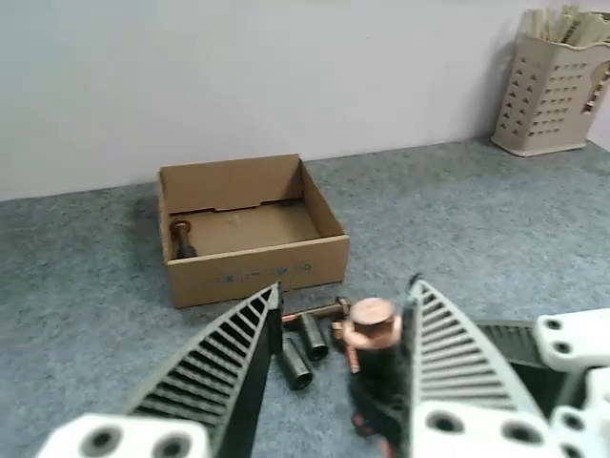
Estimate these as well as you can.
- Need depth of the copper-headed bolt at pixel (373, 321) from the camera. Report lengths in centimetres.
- approximately 14 centimetres
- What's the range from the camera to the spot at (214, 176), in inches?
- approximately 18 inches
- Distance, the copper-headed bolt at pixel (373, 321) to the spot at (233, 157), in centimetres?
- approximately 43 centimetres
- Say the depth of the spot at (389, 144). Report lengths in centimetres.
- approximately 63 centimetres
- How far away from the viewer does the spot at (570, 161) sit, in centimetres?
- approximately 64 centimetres
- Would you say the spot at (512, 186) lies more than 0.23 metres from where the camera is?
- yes
